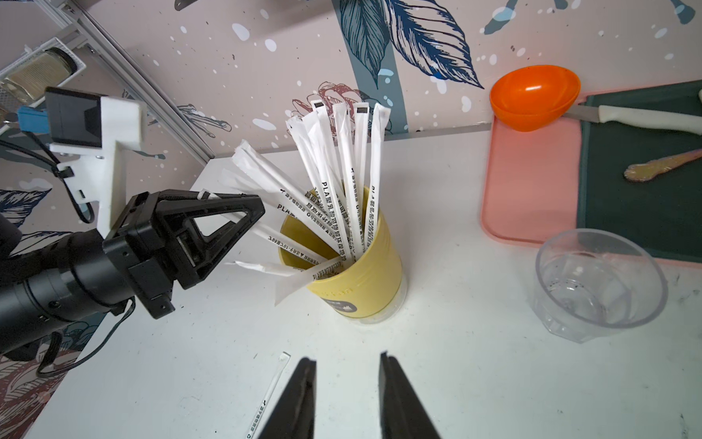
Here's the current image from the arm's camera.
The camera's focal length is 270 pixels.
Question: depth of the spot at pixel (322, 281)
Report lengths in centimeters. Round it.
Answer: 24 cm

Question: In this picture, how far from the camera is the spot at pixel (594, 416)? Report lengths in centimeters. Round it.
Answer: 25 cm

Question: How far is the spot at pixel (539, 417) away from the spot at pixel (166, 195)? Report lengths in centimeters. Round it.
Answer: 39 cm

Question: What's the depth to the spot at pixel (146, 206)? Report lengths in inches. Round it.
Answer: 8 in

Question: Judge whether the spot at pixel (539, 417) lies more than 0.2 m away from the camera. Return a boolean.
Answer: true

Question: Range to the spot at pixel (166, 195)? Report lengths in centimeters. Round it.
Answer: 22 cm

